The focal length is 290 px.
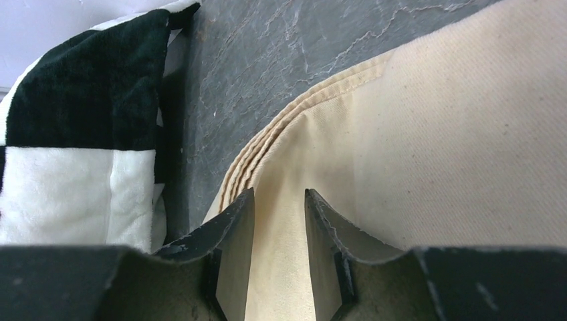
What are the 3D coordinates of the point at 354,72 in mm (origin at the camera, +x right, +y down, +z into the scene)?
(35, -43, 140)

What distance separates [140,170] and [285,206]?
18.3 centimetres

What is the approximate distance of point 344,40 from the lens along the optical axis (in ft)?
0.502

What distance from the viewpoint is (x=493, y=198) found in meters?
0.101

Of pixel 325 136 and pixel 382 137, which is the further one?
pixel 325 136

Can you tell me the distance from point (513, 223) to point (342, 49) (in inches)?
4.30

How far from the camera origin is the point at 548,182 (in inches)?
3.58

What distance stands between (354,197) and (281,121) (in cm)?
6.5

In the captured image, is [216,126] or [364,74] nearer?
[364,74]

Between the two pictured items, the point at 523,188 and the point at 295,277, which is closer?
the point at 523,188

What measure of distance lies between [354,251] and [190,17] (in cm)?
33.3

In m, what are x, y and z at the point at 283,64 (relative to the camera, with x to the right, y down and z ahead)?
(0.001, -0.065, 0.194)

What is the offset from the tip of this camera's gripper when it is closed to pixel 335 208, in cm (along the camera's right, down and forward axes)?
(3.1, 0.9, 1.0)

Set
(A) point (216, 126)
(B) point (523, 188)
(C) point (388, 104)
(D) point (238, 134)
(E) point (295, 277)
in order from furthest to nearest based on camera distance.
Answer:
1. (A) point (216, 126)
2. (D) point (238, 134)
3. (E) point (295, 277)
4. (C) point (388, 104)
5. (B) point (523, 188)

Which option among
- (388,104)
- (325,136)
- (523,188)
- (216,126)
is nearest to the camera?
(523,188)

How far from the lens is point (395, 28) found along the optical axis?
5.12 inches

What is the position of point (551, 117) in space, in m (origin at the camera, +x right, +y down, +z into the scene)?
(0.084, -0.014, 0.090)

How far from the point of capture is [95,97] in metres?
0.288

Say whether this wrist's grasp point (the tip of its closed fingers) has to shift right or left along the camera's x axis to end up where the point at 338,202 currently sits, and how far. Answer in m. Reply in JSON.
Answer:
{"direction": "right", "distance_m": 0.033}

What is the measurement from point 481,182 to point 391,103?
0.047 meters

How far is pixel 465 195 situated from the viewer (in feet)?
0.350

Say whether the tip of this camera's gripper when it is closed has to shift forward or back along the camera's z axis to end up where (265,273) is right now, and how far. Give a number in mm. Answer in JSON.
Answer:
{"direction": "forward", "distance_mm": 55}

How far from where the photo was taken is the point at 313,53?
0.171 metres

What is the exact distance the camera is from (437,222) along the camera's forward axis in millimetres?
113

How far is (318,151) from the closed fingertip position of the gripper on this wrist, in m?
0.038

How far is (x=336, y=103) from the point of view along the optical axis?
153mm

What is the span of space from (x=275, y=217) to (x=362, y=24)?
4.99 inches
